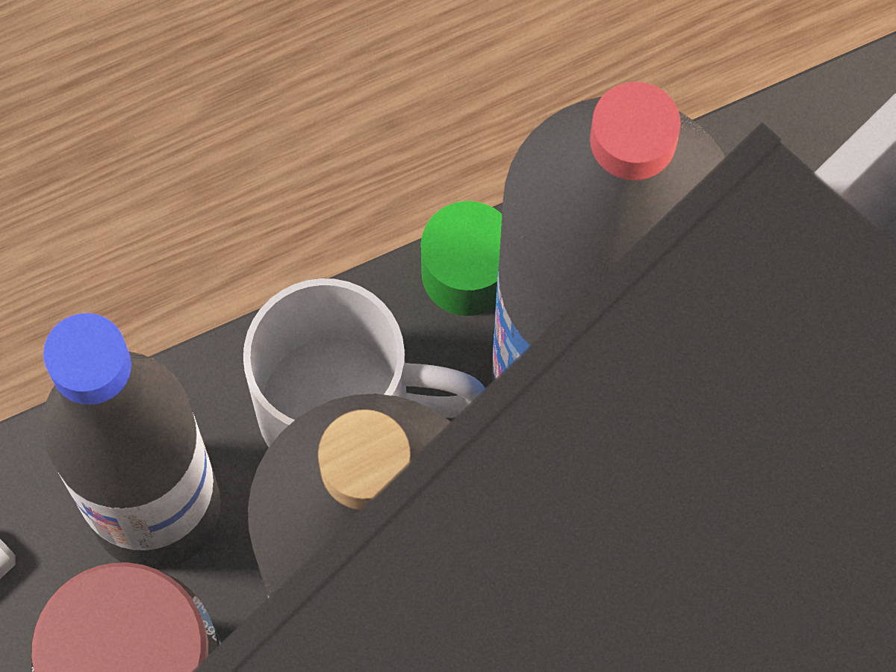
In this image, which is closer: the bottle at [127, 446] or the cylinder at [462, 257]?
The bottle.
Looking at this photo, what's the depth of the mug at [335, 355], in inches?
44.9 in.
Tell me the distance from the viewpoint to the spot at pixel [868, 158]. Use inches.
22.8 in.
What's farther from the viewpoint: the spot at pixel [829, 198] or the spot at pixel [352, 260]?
The spot at pixel [352, 260].
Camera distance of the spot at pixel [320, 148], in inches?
86.0 in.
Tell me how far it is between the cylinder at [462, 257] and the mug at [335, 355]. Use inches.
3.0 in.
